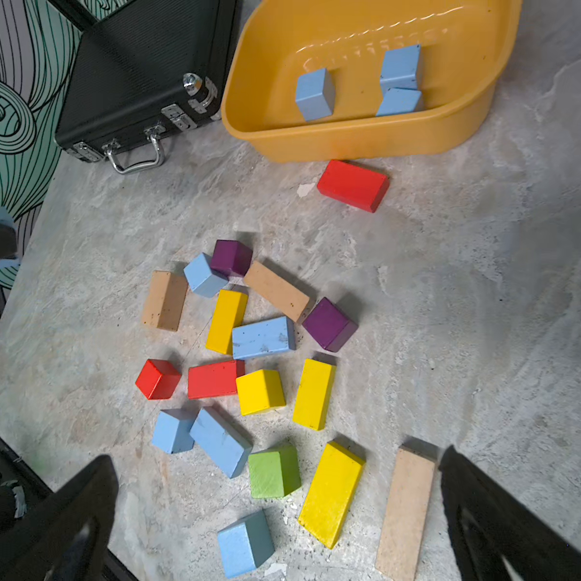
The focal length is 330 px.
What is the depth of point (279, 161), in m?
0.346
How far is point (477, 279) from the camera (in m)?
0.246
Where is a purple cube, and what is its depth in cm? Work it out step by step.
Location: (230, 257)
Edge pixels: (213, 253), (249, 264)
Size in pixels = √((249 - 213)² + (264 - 253)²) = 38 px
Physical size ≈ 3.9 cm
Distance = focal length × physical size / size in pixels = 330 × 3.9 / 38 = 33.9 cm
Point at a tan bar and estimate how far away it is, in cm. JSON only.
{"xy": [403, 513], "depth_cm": 22.0}
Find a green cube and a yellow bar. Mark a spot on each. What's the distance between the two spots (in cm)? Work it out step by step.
Green cube: at (272, 472), depth ≈ 25.5 cm
Yellow bar: at (330, 493), depth ≈ 24.3 cm
Difference across the image ≈ 4.4 cm
Depth difference = 25.5 - 24.3 = 1.2 cm
Distance = √(difference across the image² + depth difference²) = √(4.4² + 1.2²) = 4.6 cm
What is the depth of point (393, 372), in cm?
25.7
